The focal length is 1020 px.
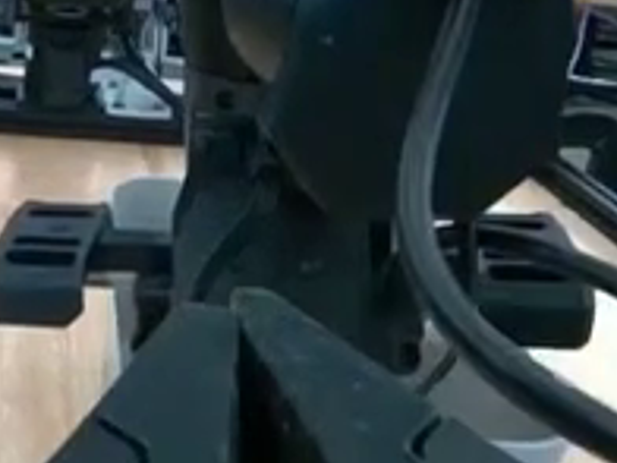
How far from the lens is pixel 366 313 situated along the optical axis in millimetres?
260

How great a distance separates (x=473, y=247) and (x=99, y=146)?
0.456 meters

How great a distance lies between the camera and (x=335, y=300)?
25.9cm

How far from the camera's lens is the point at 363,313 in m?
0.259

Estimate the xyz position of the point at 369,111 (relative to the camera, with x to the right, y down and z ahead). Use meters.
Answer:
(0.011, -0.024, 0.205)

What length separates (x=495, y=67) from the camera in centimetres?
20.9

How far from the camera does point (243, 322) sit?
0.318 ft

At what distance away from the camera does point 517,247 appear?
31.9 centimetres

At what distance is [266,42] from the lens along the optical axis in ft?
0.697

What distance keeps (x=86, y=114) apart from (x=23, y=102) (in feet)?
0.156

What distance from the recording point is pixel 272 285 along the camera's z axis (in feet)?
0.857

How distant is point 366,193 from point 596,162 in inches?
26.22

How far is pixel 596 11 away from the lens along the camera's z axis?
249.5 cm

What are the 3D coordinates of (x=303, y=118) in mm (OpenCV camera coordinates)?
(-2, -22, 202)

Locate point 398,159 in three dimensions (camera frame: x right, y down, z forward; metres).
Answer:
(0.017, -0.015, 0.211)

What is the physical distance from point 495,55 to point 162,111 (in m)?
0.561
